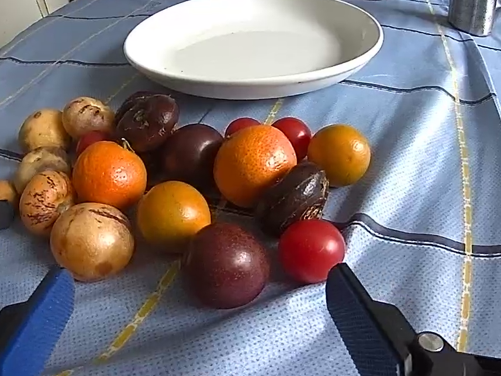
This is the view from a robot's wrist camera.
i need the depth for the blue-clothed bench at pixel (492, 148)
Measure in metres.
The depth is 0.20 metres.

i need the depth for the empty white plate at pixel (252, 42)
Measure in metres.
The depth is 0.37 metres.

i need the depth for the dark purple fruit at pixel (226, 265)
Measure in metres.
The depth is 0.15 metres.

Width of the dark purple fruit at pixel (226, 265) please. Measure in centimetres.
Best guess: 4 centimetres.

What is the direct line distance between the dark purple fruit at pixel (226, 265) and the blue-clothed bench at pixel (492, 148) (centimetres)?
~22 centimetres

